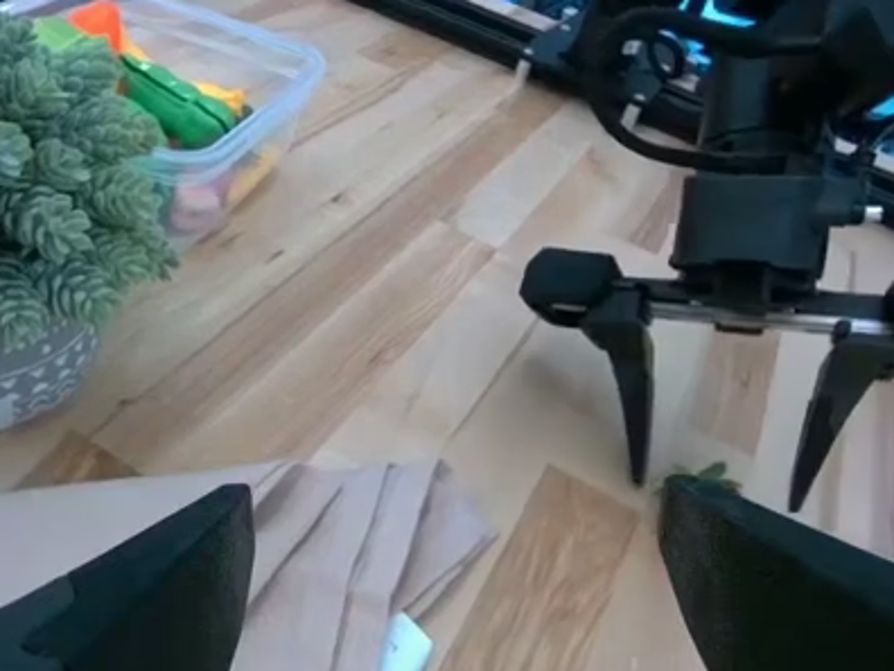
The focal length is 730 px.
required lateral move for the container at (x=211, y=48) = left
end effector to the container at (x=211, y=48) axial (millimetres) = 413
